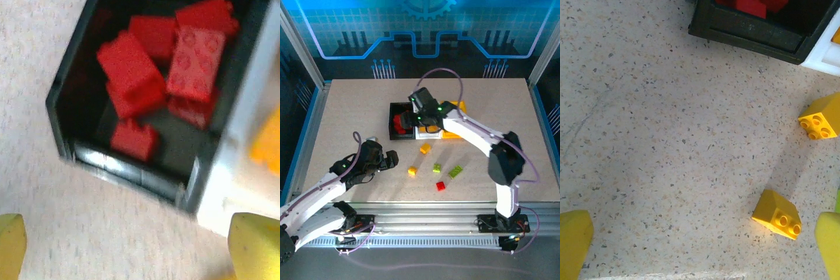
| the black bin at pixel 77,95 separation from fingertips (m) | 0.15 |
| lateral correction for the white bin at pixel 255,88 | right |
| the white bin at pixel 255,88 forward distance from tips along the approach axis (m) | 0.09 |
